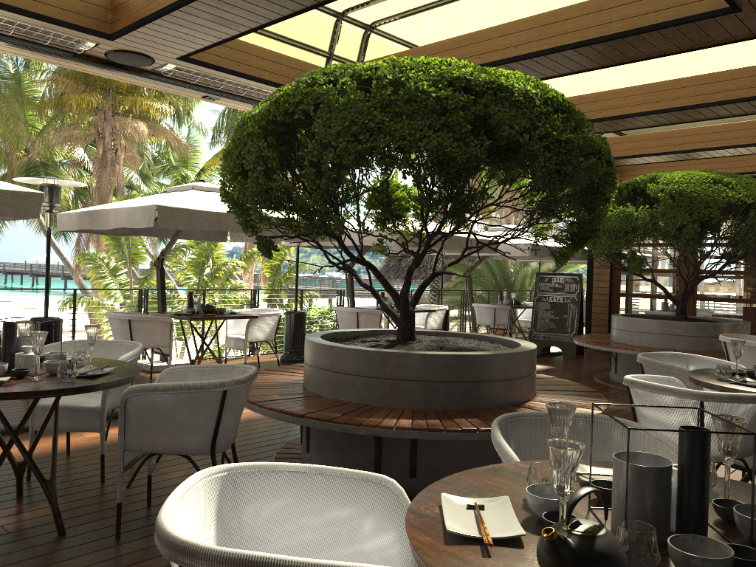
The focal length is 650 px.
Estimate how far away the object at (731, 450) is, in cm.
167.1
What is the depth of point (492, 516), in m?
1.47
